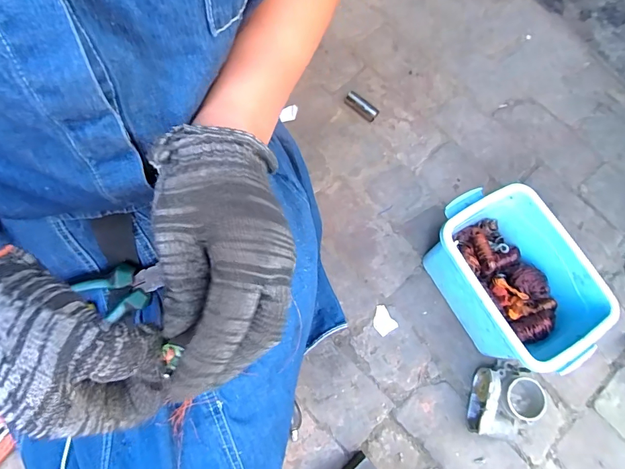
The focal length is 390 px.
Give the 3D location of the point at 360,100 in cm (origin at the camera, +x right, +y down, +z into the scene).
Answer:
(10.1, -28.1, 81.2)

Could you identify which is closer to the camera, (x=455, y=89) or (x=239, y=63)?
(x=239, y=63)

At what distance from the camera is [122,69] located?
197mm

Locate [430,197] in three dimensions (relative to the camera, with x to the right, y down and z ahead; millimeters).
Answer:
(243, -75, 789)

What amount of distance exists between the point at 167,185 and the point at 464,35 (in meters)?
0.945

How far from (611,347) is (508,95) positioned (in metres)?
0.562

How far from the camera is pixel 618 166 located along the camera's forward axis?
812 millimetres

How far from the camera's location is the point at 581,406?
665 mm

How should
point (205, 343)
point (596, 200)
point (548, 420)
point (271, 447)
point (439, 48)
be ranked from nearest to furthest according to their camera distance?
point (205, 343), point (271, 447), point (548, 420), point (596, 200), point (439, 48)

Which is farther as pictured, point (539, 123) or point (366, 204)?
point (539, 123)

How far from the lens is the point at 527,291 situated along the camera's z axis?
0.646m

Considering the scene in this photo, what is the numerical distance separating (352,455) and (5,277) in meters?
0.609

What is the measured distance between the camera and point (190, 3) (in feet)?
0.598

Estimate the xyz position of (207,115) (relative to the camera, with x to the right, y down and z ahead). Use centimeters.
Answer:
(-6.3, -7.1, 23.4)

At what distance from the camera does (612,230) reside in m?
0.758

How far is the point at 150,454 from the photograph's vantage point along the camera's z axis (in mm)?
316

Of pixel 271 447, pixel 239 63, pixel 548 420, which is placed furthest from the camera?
pixel 548 420

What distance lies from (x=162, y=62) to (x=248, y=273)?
120 millimetres

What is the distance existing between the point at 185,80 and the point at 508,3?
3.473 feet

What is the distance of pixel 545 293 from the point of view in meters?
0.636

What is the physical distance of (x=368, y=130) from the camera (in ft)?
2.707

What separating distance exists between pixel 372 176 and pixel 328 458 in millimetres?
529

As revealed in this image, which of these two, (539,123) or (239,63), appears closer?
(239,63)
